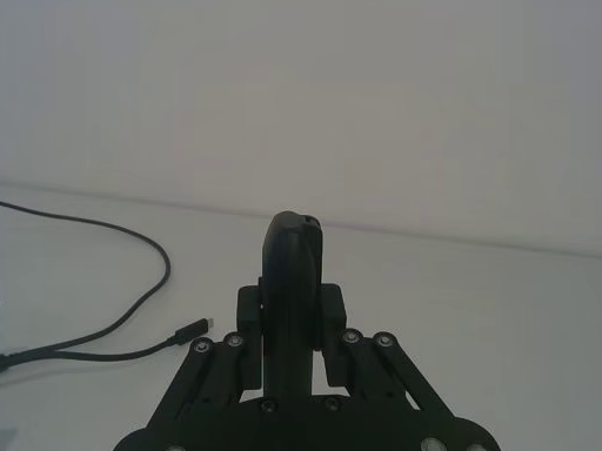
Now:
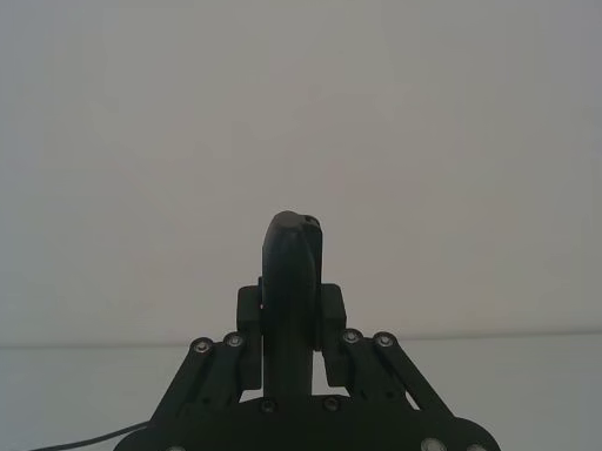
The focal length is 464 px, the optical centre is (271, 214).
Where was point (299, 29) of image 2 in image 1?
out of view
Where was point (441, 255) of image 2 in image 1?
[359, 149]
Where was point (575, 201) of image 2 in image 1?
[481, 122]
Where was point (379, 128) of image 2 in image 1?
[329, 13]
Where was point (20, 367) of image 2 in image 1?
out of view
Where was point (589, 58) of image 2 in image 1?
out of view
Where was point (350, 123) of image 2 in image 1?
[304, 2]
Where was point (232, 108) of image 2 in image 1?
out of view
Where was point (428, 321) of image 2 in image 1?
[335, 208]
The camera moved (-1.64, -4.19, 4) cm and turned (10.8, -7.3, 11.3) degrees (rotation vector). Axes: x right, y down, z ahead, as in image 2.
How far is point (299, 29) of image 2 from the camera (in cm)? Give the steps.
In image 1: out of view, so can't triangulate
Depth by eye ≈ 40.4 cm
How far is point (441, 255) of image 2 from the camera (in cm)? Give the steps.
In image 1: (359, 149)
Lens distortion: small
Corrected for the turn = (359, 149) rotated by (-10.8, 7.3, -11.3) degrees = (414, 214)
Parallax in y = 214 − 255 = -41 px
Pixels from centre = 214 − 214 = 0 px
Depth = (focal length × move down − pixels from centre × move ahead) ÷ parallax = (464 × (-4.19) − 0 × 4) ÷ (-41) = (-1944.16 − 0) ÷ (-41) = -1944.16 ÷ (-41) = 47.4 cm
